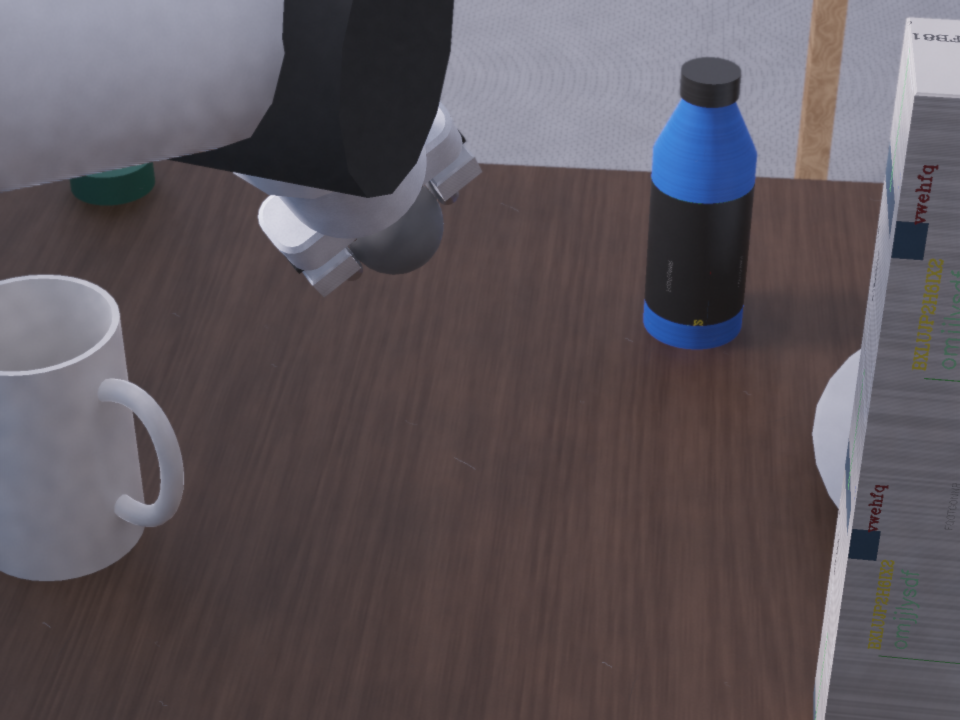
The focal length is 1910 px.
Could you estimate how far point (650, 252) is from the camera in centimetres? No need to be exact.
100 cm
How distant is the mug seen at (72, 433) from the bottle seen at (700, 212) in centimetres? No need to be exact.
34 cm
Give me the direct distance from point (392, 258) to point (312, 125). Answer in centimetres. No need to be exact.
25 cm
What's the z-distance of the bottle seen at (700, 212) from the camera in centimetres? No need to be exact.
96 cm
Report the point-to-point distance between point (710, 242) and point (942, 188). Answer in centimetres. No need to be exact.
38 cm
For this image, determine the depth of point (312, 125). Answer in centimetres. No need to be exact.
56 cm
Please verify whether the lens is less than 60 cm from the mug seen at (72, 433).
no
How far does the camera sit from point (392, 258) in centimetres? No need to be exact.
81 cm
